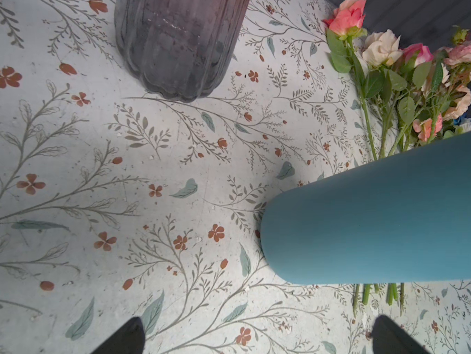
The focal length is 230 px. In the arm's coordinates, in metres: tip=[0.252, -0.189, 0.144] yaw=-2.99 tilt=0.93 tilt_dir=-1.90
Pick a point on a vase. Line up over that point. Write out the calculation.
Vase: pixel (176, 27)
Where the gripper would land: (179, 302)
Gap right in the picture ~ -0.041 m
Gap up in the picture ~ 0.179 m
Picture right, in the arm's axes = (cos(yaw), sin(yaw)) = (cos(-2.99), sin(-2.99)) = (-0.989, -0.151)
Picture up, in the arm's axes = (-sin(yaw), cos(yaw)) = (0.151, -0.989)
Move = gap right * picture right + gap up * picture up = -0.041 * (-0.989, -0.151) + 0.179 * (0.151, -0.989) = (0.068, -0.171) m
Target = tip + move = (0.252, -0.189) + (0.068, -0.171) = (0.320, -0.360) m
Length of the move = sqrt(0.068**2 + (-0.171)**2) = 0.184 m
Lined up already (within 0.02 m)? 0.184 >= 0.02, so no
